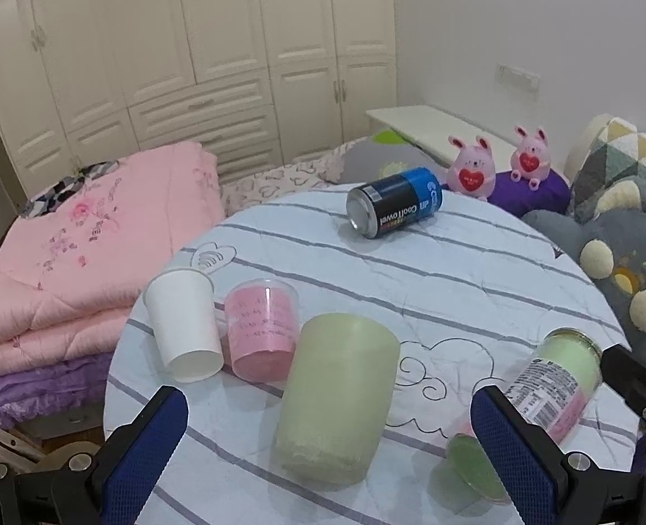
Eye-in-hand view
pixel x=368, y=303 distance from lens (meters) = 0.336
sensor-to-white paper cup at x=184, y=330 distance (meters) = 0.260
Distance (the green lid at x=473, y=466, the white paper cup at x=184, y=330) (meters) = 0.239
